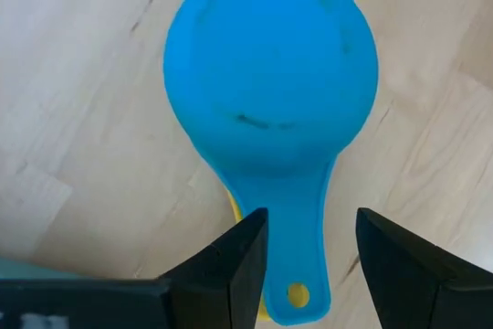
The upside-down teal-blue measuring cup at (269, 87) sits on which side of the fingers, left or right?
left
